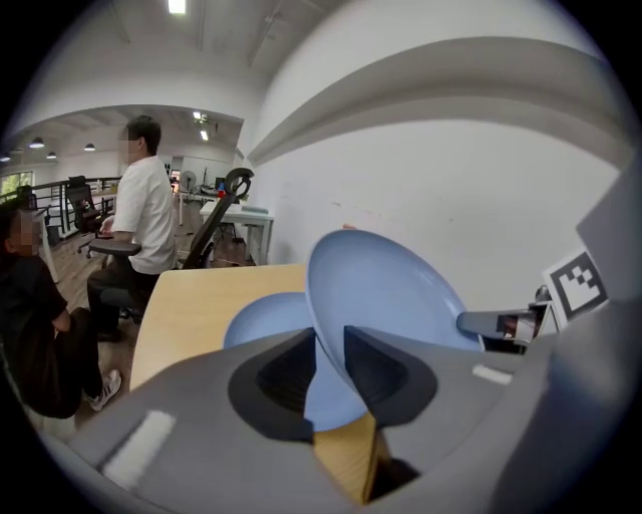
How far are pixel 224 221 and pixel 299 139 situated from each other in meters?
0.86

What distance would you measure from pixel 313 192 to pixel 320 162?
6.71 inches

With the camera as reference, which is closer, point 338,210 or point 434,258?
point 434,258

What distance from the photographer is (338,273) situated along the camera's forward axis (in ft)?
0.57

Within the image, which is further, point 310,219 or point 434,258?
point 310,219

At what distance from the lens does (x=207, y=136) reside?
385.6cm

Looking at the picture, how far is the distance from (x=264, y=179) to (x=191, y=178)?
5.72 m

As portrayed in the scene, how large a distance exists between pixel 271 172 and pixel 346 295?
1.63 metres

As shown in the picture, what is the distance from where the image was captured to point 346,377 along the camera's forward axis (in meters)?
0.09

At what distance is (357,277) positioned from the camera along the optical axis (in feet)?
0.60

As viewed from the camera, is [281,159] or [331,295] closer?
[331,295]

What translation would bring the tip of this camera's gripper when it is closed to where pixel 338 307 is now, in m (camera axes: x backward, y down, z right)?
(-0.042, 0.002, 0.009)

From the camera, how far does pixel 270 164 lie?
1.46m

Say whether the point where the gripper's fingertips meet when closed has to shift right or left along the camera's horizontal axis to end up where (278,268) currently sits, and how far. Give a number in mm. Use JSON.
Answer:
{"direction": "left", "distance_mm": 151}

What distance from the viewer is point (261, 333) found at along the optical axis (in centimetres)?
22.3

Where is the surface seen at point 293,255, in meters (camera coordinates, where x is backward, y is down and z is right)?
(-0.966, 0.005, -0.189)

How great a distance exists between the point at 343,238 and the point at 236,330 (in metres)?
0.21

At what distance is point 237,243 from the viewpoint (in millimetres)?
2426

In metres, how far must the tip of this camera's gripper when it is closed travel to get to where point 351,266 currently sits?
0.09

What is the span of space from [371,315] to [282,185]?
123.7 cm

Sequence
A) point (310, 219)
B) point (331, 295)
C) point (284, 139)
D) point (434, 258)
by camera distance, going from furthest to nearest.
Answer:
point (284, 139)
point (310, 219)
point (434, 258)
point (331, 295)

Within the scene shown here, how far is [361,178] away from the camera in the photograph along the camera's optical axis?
1.738 feet

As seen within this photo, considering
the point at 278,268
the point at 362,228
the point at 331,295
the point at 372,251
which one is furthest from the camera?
the point at 362,228

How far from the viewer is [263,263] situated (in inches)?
55.57

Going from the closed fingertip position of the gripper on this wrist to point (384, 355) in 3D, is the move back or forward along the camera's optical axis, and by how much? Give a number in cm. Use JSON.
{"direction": "back", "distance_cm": 4.3}

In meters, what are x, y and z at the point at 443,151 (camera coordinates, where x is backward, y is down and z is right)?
(-0.293, -0.283, 0.332)

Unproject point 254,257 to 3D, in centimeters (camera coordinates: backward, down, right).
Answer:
(-187.6, 3.7, -89.6)
